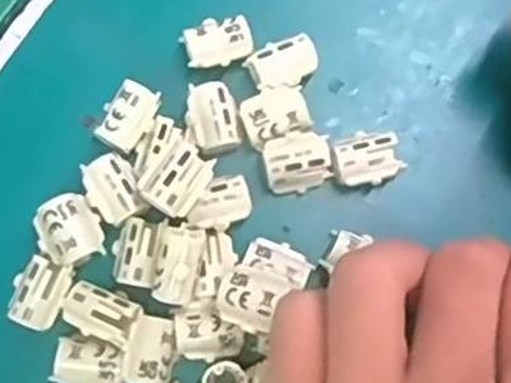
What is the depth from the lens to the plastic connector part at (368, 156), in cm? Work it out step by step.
Edge pixels: (332, 166), (406, 166)
True span across the line of sight ≈ 2.5 cm
Apparent span = 406 - 332 = 74 px
Focal length ≈ 780 px
Depth = focal length * true span / apparent span = 780 * 2.5 / 74 = 26.4 cm
